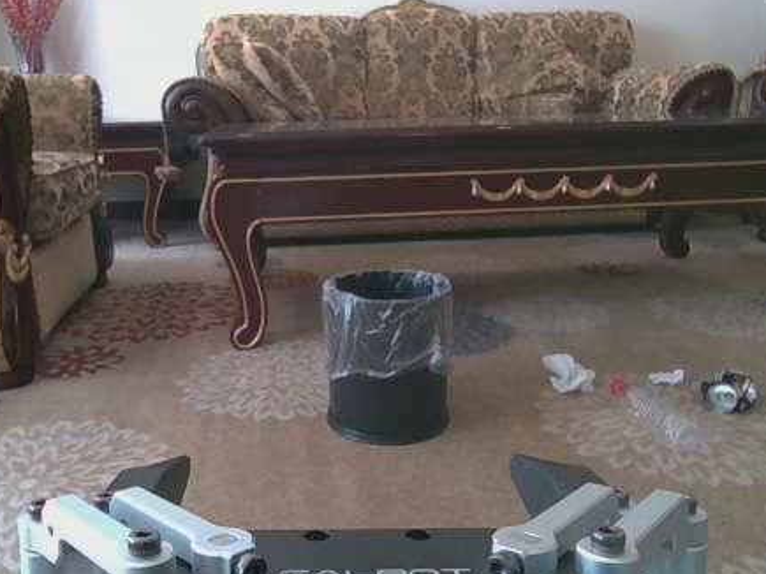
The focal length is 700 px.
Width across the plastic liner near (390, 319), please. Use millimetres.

Maybe 216 millimetres.

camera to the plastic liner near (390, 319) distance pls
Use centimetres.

Maybe 114.0 centimetres.

